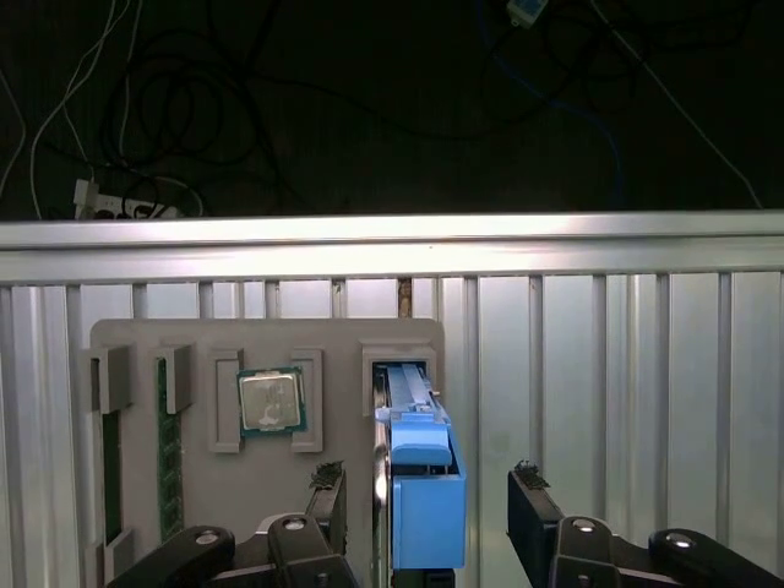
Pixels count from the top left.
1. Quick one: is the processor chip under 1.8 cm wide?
No
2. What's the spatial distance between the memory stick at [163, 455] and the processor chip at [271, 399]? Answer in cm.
6.4 cm
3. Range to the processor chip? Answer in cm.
27.2 cm
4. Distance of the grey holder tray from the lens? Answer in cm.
28.1 cm
